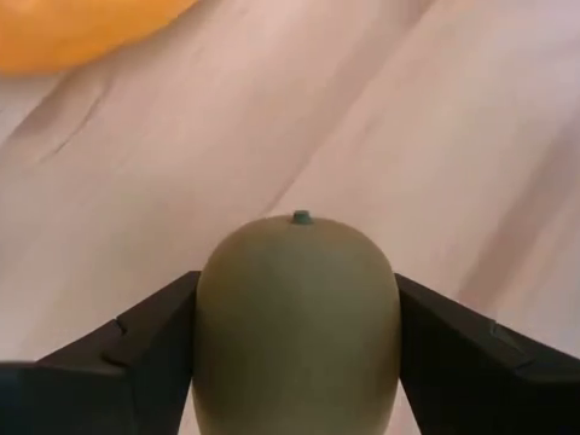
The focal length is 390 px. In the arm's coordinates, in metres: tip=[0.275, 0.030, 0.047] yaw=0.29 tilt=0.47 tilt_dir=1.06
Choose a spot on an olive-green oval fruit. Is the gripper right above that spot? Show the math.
Olive-green oval fruit: pixel (295, 320)
Spot straight below the gripper: (300, 286)
Offset right in the picture: about -0.014 m
Offset up in the picture: about -0.001 m
Picture right, in the arm's axes = (cos(yaw), sin(yaw)) = (cos(0.29), sin(0.29)) = (0.958, 0.286)
Picture up, in the arm's axes = (-sin(yaw), cos(yaw)) = (-0.286, 0.958)
Move = offset right * picture right + offset up * picture up = -0.014 * (0.958, 0.286) + (-0.001) * (-0.286, 0.958) = (-0.013, -0.005) m
Target = tip + move = (0.275, 0.030) + (-0.013, -0.005) = (0.262, 0.025) m
Distance to move = sqrt((-0.013)^2 + (-0.005)^2) = 0.014 m
Lined up (within 0.02 m)? 0.014 < 0.02, so yes
